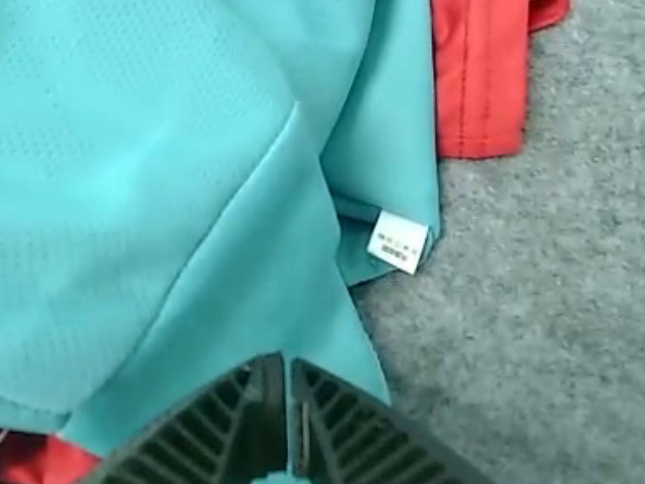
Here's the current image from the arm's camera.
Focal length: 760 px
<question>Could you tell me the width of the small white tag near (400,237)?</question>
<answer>Maybe 1.3 cm.</answer>
